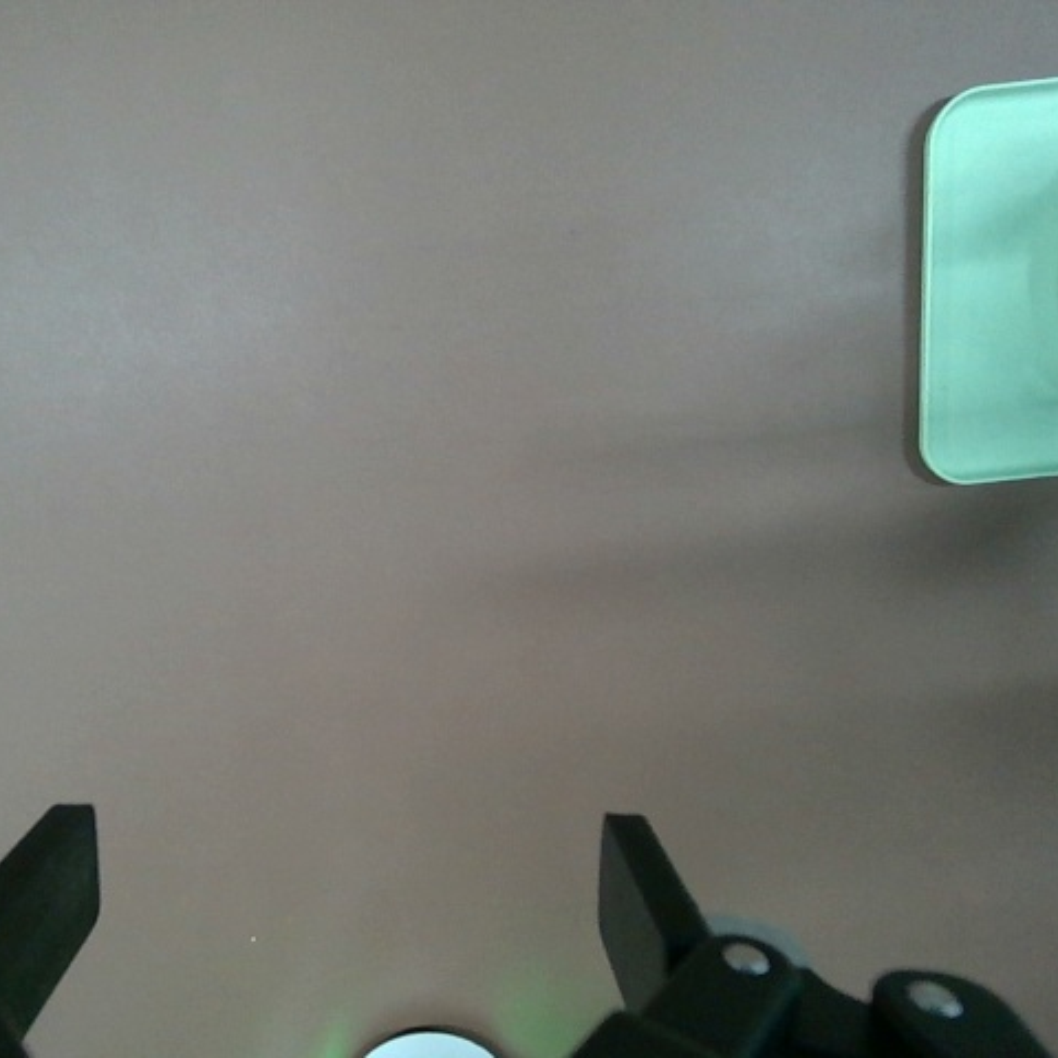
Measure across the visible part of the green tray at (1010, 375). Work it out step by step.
Physical size ≈ 26.7 cm
Opposite edges: (1010, 84), (1010, 479)
Apparent size = 479 − 84 = 395 px
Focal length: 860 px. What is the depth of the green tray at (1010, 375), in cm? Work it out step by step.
Distance from the camera = focal length × physical size ÷ apparent size = 860 × 26.7 ÷ 395 = 58.1 cm
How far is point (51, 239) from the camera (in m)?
0.581
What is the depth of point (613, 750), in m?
0.656
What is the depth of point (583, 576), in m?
0.630
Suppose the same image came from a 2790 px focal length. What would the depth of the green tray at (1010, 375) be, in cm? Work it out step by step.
Distance from the camera = focal length × physical size ÷ apparent size = 2790 × 26.7 ÷ 395 = 188.6 cm
